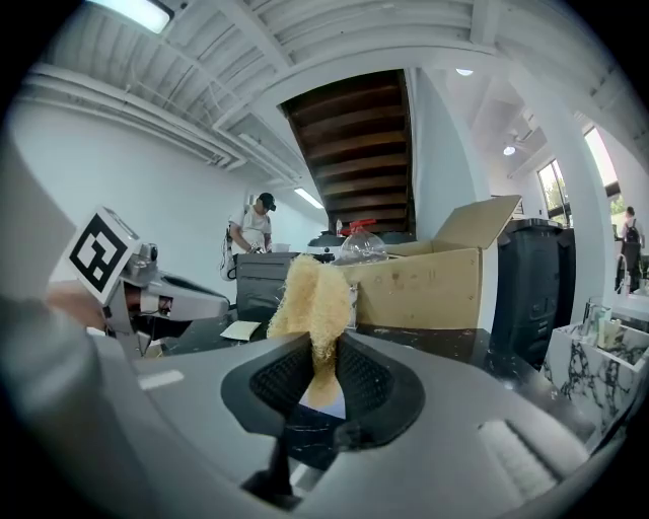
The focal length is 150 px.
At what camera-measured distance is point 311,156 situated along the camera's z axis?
1709mm

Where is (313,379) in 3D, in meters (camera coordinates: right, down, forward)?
(-0.010, 0.094, 0.098)

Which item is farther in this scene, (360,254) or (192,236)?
(192,236)

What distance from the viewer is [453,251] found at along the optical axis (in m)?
0.406

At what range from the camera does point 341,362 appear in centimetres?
9.4

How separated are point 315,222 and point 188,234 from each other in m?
3.242

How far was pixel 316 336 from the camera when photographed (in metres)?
0.097

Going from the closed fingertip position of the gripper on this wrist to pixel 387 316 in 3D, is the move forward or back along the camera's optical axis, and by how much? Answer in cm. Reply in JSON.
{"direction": "forward", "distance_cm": 41.4}

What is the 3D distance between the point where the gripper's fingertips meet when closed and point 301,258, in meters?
0.054

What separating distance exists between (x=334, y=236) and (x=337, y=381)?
1546mm

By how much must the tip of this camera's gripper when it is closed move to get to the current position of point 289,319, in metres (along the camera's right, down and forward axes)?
(-0.021, -0.005, 0.003)

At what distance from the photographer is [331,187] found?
2.103 metres

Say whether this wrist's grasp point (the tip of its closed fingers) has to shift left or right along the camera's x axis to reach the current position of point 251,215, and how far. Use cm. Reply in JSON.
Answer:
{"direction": "left", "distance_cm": 89.6}

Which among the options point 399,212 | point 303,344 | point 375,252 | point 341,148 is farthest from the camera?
point 399,212

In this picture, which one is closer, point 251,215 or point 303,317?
point 303,317

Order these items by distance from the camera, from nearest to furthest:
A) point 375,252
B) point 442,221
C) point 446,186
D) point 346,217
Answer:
1. point 375,252
2. point 446,186
3. point 442,221
4. point 346,217

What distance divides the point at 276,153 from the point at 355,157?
1.300m

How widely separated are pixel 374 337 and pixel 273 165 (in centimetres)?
276.5

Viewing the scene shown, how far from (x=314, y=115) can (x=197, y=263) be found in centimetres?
232.0

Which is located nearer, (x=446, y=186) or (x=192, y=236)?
(x=446, y=186)

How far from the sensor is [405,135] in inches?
50.13

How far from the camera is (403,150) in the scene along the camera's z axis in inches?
56.98

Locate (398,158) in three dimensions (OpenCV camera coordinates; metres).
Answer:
(0.832, -1.146, 1.518)

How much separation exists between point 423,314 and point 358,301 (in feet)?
0.788

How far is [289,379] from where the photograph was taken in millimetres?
74

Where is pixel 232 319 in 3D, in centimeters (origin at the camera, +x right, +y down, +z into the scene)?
(-37.0, 24.9, 52.4)

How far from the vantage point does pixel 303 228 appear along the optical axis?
388.2 cm
